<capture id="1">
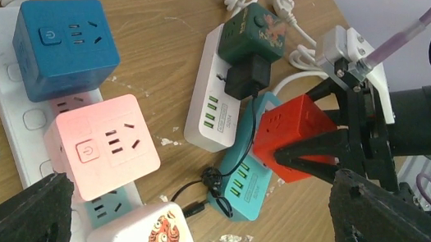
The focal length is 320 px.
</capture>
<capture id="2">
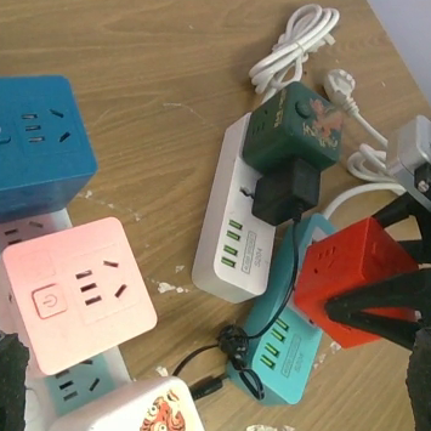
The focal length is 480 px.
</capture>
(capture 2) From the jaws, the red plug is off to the right as seen in the photo.
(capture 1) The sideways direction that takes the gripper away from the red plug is left.
